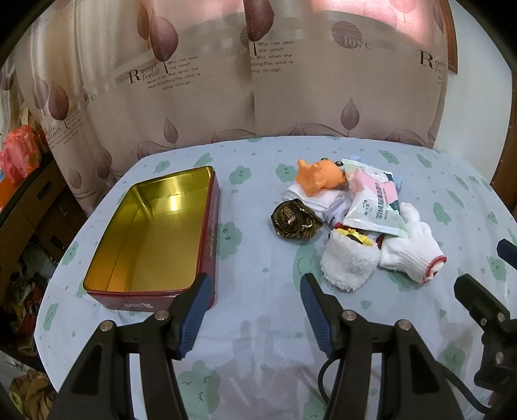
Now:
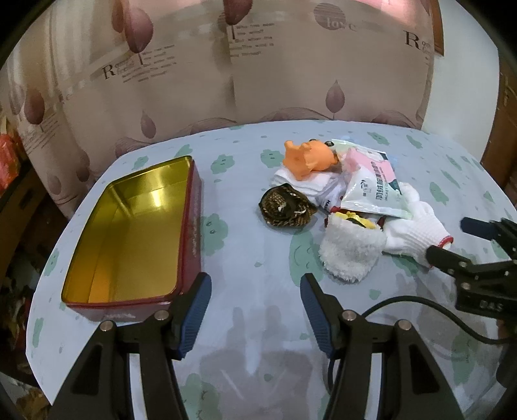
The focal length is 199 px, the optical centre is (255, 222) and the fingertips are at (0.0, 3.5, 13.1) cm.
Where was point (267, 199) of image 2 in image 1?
[278, 212]
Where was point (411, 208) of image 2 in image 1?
[408, 228]
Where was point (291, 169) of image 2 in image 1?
[302, 185]
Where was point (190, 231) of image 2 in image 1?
[208, 235]
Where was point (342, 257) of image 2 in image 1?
[339, 268]
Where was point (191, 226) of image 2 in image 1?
[209, 231]
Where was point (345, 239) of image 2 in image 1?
[342, 253]
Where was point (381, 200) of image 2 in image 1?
[380, 219]
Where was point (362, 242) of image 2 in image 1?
[357, 257]
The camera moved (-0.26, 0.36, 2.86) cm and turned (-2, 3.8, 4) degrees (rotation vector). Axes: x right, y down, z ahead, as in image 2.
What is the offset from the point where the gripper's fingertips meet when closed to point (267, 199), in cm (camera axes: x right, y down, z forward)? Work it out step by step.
Same point in image 1: (278, 212)
Lens distortion: small
Without the rotation = (278, 212) rotated by (2, -3.8, -4) degrees = (264, 204)
Disparity in y = 204 - 199 = 5 px, too small to triangulate
Depth by eye ≈ 24.4 cm
Right of the camera = (x - centre x) * depth / focal length = (267 - 255) * 24.4 / 199 = 1.5 cm
Down from the camera = (y - centre y) * depth / focal length = (199 - 222) * 24.4 / 199 = -2.8 cm
From the fingertips = (right, down, depth) - fingertips = (1.5, -2.8, 24.4) - (0.0, 3.5, 13.1) = (1.5, -6.3, 11.3) cm
Is that point where the fingertips would close? no
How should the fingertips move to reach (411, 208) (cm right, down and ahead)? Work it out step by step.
Same point in image 1: (408, 228)
Lens distortion: noticeable, but triangulation still works here
Without the rotation = (408, 228) rotated by (2, -3.8, -4) degrees = (388, 211)
Disparity in x = 388 - 411 = -23 px
Pixels from centre = 388 - 255 = 133 px
Depth = (focal length * move right - pixels from centre * move ahead) / disparity = (199 * (-0.26) - 133 * 2.86) / (-23) = (-51.74 - 380.38) / (-23) = -432.12 / (-23) = 18.8 cm
Right of the camera ≈ 19.2 cm
Down from the camera ≈ -1.7 cm
From the fingertips = (right, down, depth) - fingertips = (19.2, -1.7, 18.8) - (0.0, 3.5, 13.1) = (19.2, -5.2, 5.7) cm
Is that point where the fingertips would close? no
